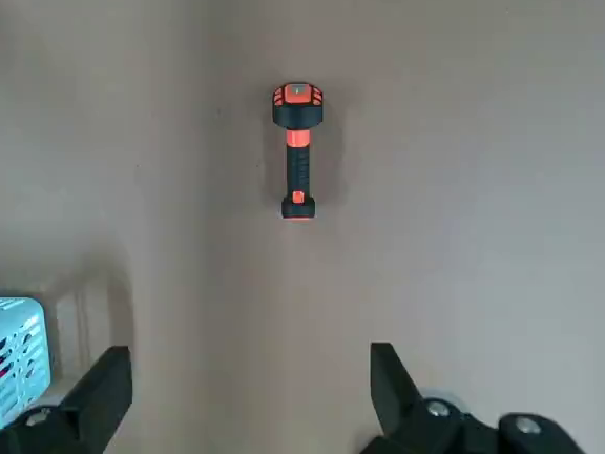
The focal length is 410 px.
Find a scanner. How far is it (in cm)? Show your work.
Location: (296, 149)
Opposite edges: (297, 82), (297, 218)
Span in the image = 218 - 82 = 136 px
Real span ≈ 19.0 cm
Depth = focal length · real span / span in the image = 410 · 19.0 / 136 = 57.3 cm
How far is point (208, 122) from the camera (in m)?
0.62
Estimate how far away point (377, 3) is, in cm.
58.0
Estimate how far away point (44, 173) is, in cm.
64.5
